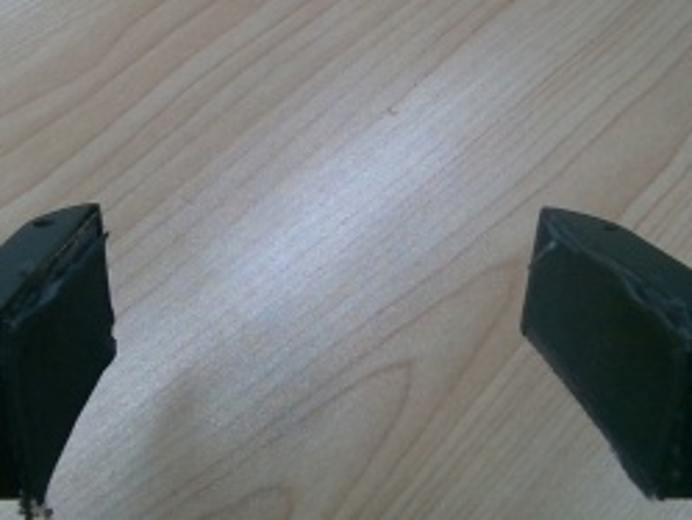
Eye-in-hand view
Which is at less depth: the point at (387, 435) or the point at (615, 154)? point at (387, 435)
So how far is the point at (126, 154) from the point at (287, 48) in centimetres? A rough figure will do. 6
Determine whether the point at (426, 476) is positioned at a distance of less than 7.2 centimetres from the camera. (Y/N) N
